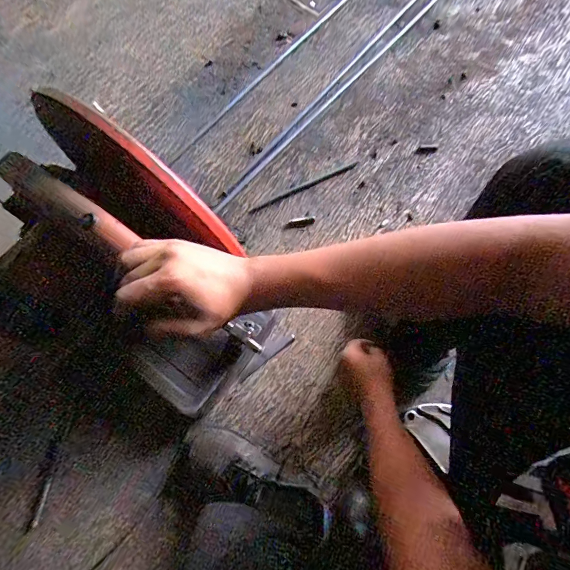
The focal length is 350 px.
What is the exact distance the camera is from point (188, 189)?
14.44 inches

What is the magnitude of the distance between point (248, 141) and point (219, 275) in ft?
2.15

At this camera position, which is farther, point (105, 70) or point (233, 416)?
point (105, 70)

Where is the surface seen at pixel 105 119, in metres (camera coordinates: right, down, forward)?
(-0.181, -0.167, 0.347)

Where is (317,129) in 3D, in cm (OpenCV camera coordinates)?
(8.2, -39.0, 86.7)

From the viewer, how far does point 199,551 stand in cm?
50.7

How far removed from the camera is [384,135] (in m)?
0.88

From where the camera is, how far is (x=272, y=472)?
0.56m

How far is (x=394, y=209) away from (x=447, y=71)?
0.47 metres

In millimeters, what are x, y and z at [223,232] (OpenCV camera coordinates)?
(-71, -60, 396)

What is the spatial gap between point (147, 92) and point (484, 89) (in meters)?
0.90

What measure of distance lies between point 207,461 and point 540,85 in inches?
48.74

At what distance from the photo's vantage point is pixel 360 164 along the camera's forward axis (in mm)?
850

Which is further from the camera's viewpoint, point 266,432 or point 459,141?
point 459,141

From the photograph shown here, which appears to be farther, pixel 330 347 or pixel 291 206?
pixel 291 206

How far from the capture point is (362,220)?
80.4 cm

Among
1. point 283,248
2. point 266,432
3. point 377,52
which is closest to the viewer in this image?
point 266,432

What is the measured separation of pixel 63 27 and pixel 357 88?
834 mm

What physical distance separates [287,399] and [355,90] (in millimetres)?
792

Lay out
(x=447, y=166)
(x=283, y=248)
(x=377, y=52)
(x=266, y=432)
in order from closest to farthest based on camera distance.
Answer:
1. (x=266, y=432)
2. (x=283, y=248)
3. (x=447, y=166)
4. (x=377, y=52)

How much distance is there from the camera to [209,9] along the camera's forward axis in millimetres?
1007

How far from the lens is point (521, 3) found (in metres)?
1.08

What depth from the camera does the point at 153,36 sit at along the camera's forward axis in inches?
39.40
